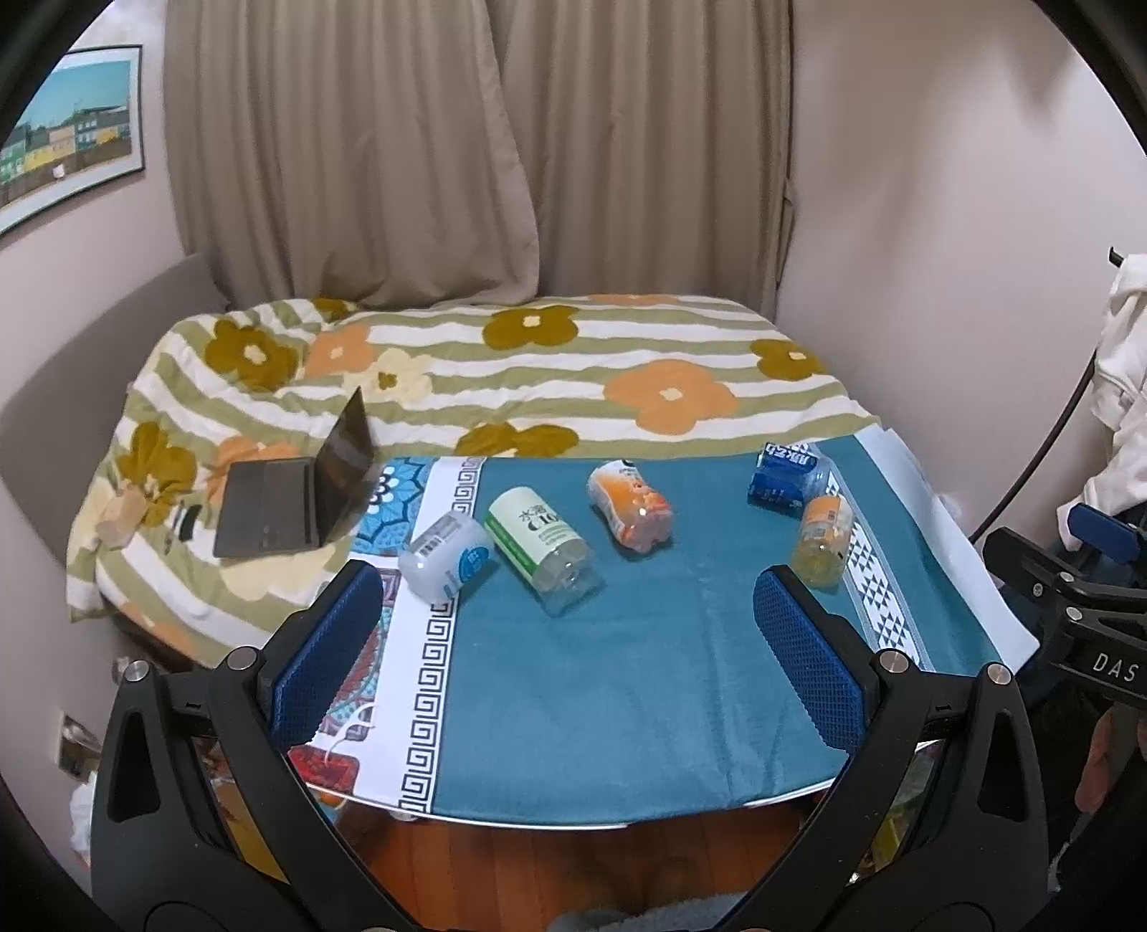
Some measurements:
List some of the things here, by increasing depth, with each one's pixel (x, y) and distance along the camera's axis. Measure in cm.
- clear plastic bottle: [436, 565], 35.4 cm
- clear plastic bottle: [819, 557], 35.9 cm
- clear plastic bottle: [555, 561], 36.3 cm
- clear plastic bottle: [637, 515], 39.9 cm
- blue labeled plastic bottle: [788, 478], 43.5 cm
- black laptop: [290, 505], 71.4 cm
- floral striped bedding: [602, 377], 101.5 cm
- beige curtain: [651, 136], 117.5 cm

